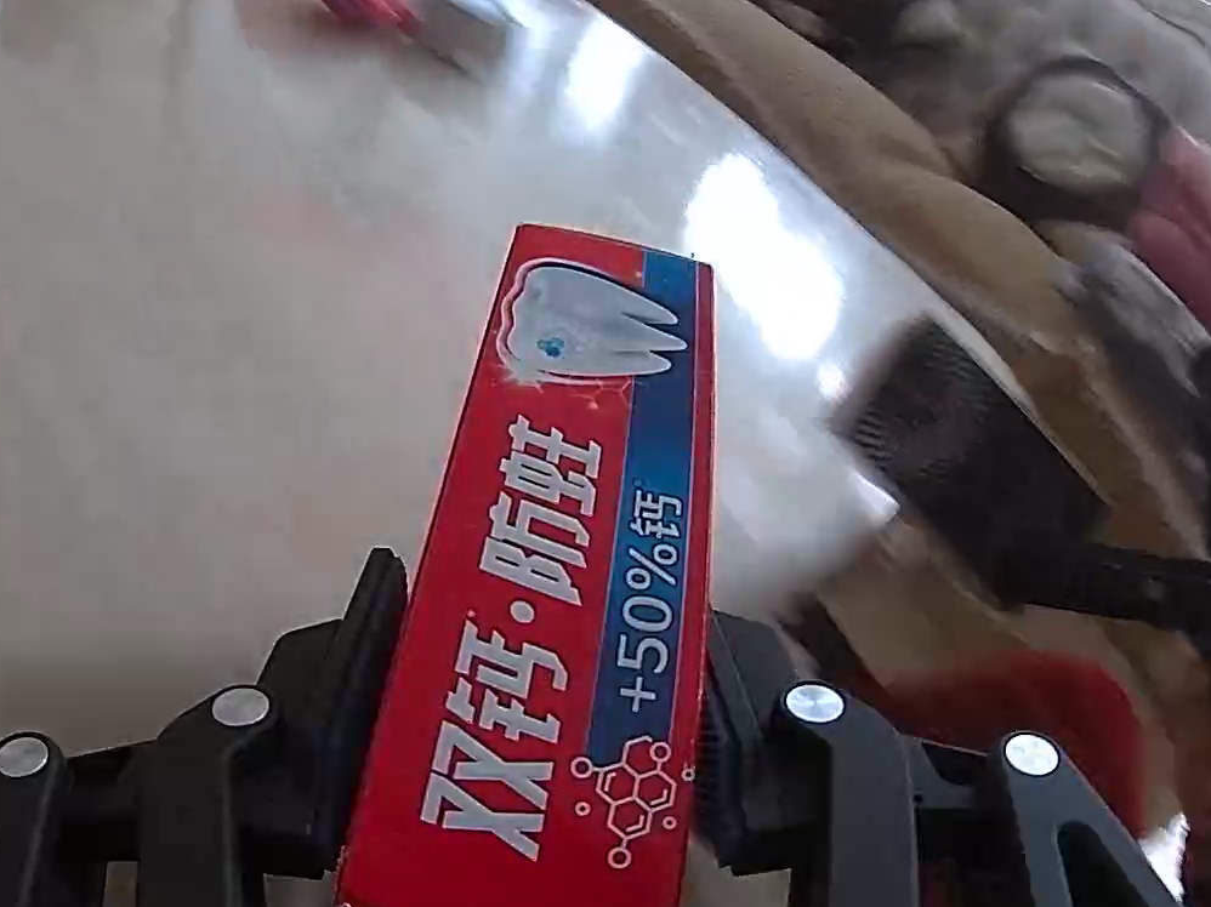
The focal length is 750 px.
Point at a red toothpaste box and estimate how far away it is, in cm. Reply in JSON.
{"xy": [567, 595], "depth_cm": 7.8}
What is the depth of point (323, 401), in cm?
21.2
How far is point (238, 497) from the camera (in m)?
0.18
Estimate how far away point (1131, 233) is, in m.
0.68
